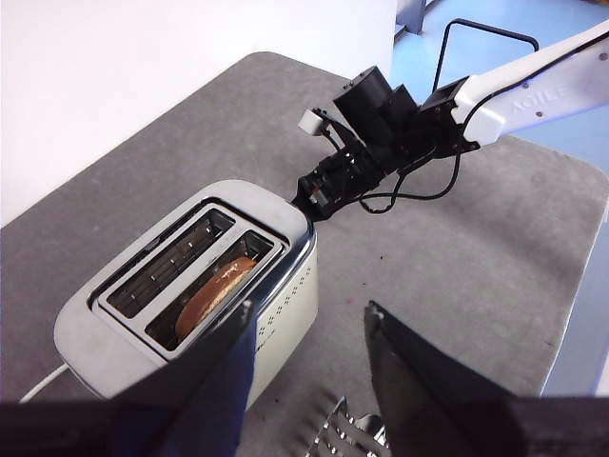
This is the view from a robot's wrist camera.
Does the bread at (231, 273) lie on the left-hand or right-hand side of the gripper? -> left
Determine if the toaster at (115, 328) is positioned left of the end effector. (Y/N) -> Y
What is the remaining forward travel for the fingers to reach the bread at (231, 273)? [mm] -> about 262 millimetres
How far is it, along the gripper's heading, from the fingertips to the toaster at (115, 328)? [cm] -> about 21.3 centimetres
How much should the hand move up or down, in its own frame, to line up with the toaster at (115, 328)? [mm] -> down 145 millimetres
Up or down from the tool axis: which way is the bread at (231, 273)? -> down
